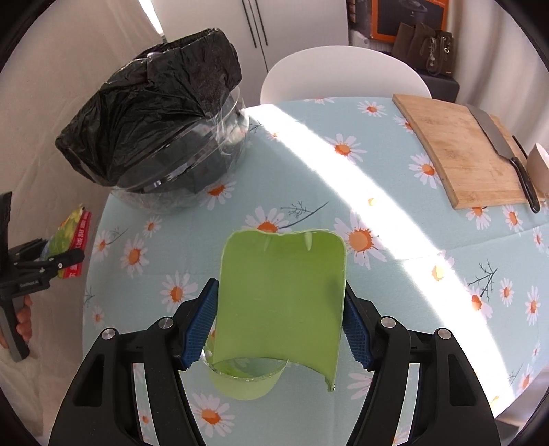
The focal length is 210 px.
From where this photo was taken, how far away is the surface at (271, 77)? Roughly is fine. Approximately 14 inches
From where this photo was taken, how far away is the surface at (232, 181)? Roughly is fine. Approximately 11 inches
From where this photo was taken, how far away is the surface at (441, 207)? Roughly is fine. Approximately 8 inches
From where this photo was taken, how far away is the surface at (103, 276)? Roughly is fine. Approximately 10 inches
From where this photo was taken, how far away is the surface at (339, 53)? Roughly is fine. Approximately 13 inches
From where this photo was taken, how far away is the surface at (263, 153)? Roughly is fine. Approximately 12 inches
